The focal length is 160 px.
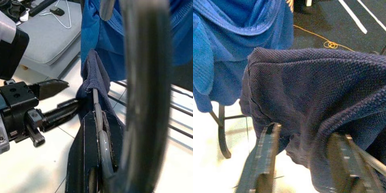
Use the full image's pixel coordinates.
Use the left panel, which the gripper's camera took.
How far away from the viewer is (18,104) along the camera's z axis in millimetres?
157

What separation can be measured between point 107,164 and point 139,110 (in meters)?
0.026

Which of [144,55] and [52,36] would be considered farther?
[52,36]

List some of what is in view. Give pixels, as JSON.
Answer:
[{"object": "hanger", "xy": [98, 116]}]

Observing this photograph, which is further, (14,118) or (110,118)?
(14,118)

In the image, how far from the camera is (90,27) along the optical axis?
0.318 meters

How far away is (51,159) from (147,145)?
0.875 m

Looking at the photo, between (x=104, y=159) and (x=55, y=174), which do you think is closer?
(x=104, y=159)

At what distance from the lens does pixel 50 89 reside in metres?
0.229

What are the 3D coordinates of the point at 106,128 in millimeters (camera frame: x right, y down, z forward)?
(5, 15, 80)

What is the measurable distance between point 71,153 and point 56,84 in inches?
7.11

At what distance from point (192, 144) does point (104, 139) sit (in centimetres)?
89.7

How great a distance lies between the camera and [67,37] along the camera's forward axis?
851mm

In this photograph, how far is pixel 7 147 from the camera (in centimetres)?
16.1

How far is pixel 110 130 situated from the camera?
0.077 m

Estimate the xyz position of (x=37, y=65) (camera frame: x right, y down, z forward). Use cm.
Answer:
(-30.4, -16.2, 82.4)

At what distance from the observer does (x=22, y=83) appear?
178mm

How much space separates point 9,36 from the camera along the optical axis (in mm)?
112
